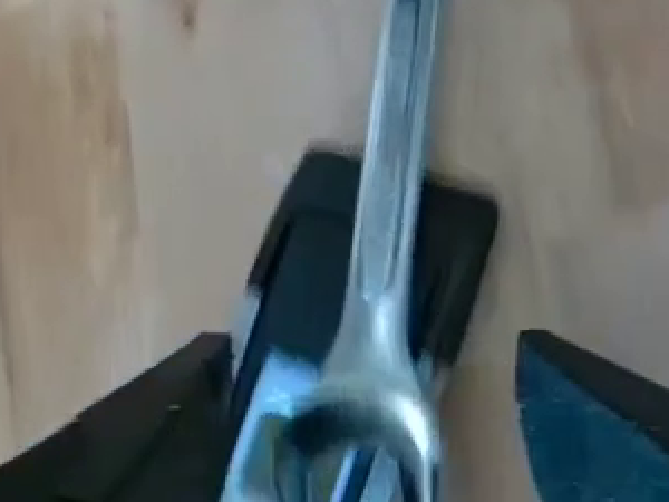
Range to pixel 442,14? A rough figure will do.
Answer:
approximately 0.14 m
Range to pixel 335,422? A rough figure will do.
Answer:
approximately 0.12 m
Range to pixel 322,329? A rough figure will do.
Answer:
approximately 0.13 m
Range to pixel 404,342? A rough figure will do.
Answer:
approximately 0.12 m
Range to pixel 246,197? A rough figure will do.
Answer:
approximately 0.16 m
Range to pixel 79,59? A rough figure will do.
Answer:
approximately 0.18 m
